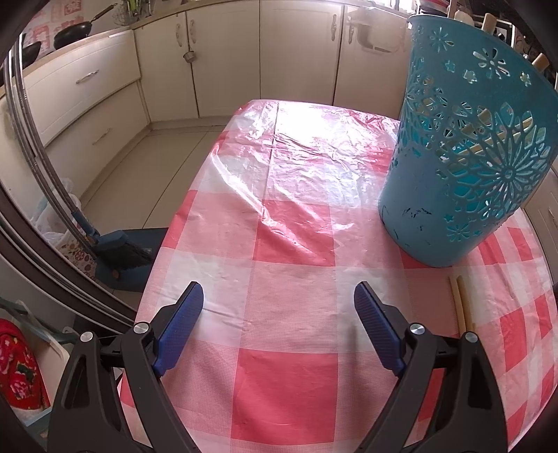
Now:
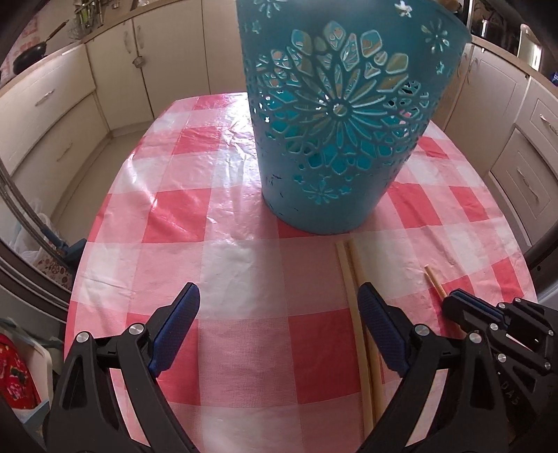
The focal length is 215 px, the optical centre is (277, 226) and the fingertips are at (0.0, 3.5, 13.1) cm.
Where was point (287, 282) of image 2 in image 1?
[415, 312]
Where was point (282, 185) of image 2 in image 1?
[427, 220]
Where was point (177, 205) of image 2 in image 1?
[293, 219]
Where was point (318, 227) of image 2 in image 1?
[437, 260]
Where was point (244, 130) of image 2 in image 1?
[344, 147]
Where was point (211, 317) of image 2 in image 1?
[350, 351]
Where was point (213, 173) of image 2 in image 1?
[326, 188]
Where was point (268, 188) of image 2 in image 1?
[401, 218]
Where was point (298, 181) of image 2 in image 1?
[447, 219]
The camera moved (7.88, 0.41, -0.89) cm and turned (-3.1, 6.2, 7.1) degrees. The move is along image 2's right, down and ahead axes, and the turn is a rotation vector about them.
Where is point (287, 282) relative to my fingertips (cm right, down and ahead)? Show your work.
In image 1: (415, 312)
Lens distortion: too large to triangulate
Estimated depth ≈ 13.5 cm
Right of the camera = (x − centre x) × depth ÷ focal length = (287 − 277) × 13.5 ÷ 215 = 0.6 cm
Down from the camera = (y − centre y) × depth ÷ focal length = (282 − 226) × 13.5 ÷ 215 = 3.5 cm
From the fingertips = (right, down, depth) − fingertips = (0.6, 3.5, 13.5) − (0.0, 3.5, 13.1) = (0.6, 0.0, 0.4) cm
Would closing now pinch that exact spot? yes
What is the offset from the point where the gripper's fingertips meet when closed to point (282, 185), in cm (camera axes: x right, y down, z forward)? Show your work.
In image 1: (427, 220)
Lens distortion: too large to triangulate
Estimated depth ≈ 13.2 cm
Right of the camera = (x − centre x) × depth ÷ focal length = (282 − 277) × 13.2 ÷ 215 = 0.3 cm
Down from the camera = (y − centre y) × depth ÷ focal length = (185 − 226) × 13.2 ÷ 215 = -2.5 cm
From the fingertips = (right, down, depth) − fingertips = (0.3, -2.5, 13.2) − (0.0, 3.5, 13.1) = (0.3, -6.0, 0.1) cm
Would closing now pinch that exact spot? no
